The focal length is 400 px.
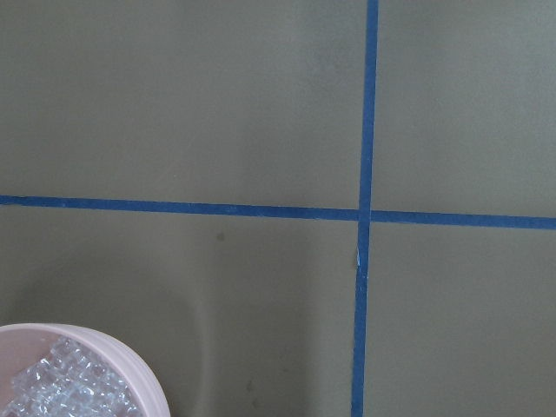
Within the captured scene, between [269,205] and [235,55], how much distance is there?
0.150 metres

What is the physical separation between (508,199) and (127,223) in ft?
1.138

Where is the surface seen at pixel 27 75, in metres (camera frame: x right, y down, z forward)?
(-0.260, -0.137, 0.414)

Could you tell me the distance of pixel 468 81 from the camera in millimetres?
358

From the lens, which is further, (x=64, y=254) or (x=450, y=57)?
(x=64, y=254)

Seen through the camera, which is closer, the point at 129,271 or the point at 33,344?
the point at 33,344

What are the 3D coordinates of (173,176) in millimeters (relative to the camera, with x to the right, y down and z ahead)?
(-101, -29, 385)

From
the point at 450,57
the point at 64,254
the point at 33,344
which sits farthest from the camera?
the point at 64,254

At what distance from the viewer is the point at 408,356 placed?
345 mm

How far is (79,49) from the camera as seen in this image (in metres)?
0.409

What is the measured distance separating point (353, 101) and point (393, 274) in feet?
0.526

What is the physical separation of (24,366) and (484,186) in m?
0.428

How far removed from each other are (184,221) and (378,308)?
0.635ft

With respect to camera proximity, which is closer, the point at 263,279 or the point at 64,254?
the point at 263,279

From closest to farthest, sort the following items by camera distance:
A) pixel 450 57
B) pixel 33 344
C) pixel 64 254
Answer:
pixel 33 344
pixel 450 57
pixel 64 254

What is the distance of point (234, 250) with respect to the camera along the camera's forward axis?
1.218ft

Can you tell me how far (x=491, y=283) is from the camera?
34.2cm

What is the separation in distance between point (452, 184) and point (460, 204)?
1.9 centimetres

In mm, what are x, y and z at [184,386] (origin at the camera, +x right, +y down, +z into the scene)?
(-86, 163, 366)

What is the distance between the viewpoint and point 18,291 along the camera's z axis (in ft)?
1.295

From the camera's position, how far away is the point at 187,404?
0.365 m

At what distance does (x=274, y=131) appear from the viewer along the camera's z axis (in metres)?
0.376

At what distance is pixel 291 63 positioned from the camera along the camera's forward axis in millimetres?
379
